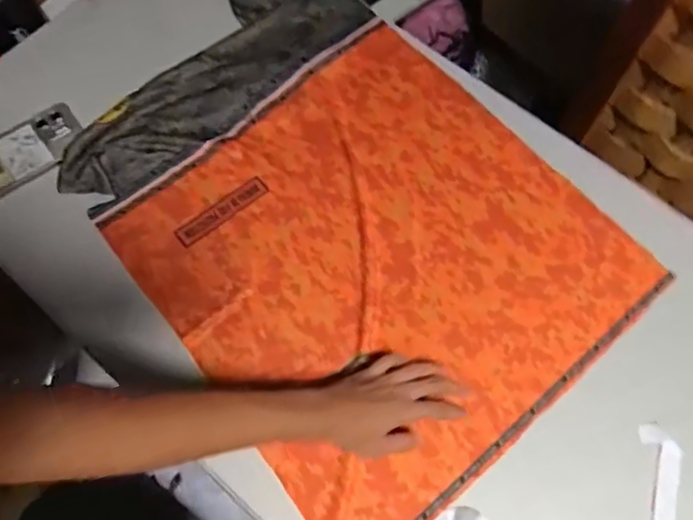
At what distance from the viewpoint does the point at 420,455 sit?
0.593 metres

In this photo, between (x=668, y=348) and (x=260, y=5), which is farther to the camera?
(x=260, y=5)

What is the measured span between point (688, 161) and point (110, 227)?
2.838 ft

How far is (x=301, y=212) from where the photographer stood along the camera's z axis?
728 mm

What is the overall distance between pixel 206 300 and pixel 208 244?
0.224 ft

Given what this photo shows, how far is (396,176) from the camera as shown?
72.5 cm

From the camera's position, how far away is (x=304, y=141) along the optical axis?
2.500 ft

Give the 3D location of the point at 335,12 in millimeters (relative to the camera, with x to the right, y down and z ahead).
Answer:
(-16, -364, 844)

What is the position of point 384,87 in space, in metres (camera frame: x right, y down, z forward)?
(0.054, -0.240, 0.789)

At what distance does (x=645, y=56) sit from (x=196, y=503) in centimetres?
112.4

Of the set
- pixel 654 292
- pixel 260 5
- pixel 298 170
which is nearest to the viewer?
pixel 654 292

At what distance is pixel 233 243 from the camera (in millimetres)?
694

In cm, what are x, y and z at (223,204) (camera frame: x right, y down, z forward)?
(-15.6, -6.9, 72.0)

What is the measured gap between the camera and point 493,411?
0.611m

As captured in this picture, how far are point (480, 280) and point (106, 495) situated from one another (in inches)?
43.33

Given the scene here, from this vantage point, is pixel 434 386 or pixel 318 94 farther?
pixel 318 94

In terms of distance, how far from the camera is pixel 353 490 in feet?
1.899

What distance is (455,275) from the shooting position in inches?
26.34

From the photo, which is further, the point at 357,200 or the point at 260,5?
the point at 260,5

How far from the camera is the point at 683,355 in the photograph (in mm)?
675

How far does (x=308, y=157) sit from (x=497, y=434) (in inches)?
16.51

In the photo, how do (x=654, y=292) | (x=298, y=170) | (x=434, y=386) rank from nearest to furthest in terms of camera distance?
(x=434, y=386) < (x=654, y=292) < (x=298, y=170)

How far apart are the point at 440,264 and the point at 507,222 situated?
0.103 meters
